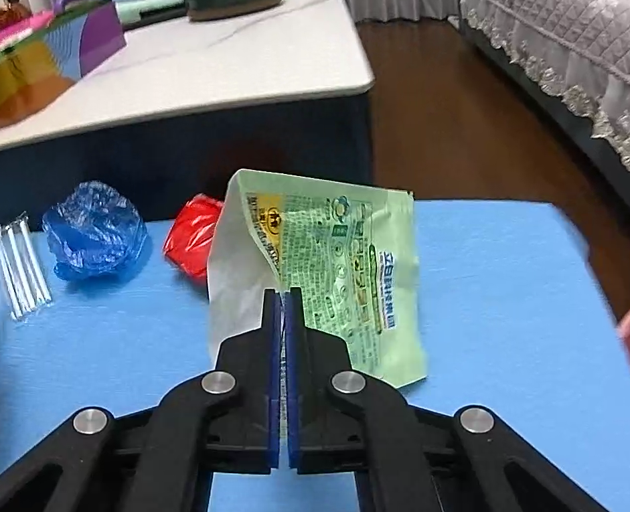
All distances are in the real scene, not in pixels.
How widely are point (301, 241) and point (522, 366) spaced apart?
146mm

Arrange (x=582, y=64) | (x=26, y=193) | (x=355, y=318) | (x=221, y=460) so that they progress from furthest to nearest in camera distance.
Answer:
(x=582, y=64) > (x=26, y=193) > (x=355, y=318) > (x=221, y=460)

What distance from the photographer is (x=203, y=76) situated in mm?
290

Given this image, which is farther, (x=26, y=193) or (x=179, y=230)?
(x=26, y=193)

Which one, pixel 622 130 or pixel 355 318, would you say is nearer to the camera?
pixel 355 318

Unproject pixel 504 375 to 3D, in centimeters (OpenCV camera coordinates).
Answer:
(10.1, 6.5, 19.7)

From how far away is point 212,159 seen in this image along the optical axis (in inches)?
10.87

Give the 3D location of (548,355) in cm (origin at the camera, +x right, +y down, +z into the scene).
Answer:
(13.0, 5.9, 19.9)

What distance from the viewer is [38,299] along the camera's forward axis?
0.873ft

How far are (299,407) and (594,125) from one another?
31.36 inches

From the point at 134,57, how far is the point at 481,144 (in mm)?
817

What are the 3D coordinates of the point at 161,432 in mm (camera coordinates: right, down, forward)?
(-27, 33, 66)

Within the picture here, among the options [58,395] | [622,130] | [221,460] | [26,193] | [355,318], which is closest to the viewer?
[221,460]

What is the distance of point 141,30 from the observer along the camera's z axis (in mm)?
513

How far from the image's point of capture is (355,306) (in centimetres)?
15.0

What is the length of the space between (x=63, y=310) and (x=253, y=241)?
0.694 ft

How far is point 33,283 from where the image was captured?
27.4 centimetres

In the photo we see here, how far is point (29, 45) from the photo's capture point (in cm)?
27.1

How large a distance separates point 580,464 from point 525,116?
42.55 inches

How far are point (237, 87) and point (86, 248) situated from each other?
0.157 metres

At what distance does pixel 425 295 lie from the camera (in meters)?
0.242

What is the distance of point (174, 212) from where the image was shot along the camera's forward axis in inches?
12.12

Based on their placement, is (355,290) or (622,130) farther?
(622,130)
